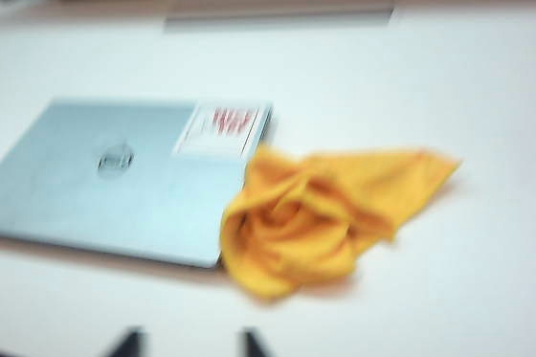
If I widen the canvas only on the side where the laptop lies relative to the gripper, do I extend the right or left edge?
left
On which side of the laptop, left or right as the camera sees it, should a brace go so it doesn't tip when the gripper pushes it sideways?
left
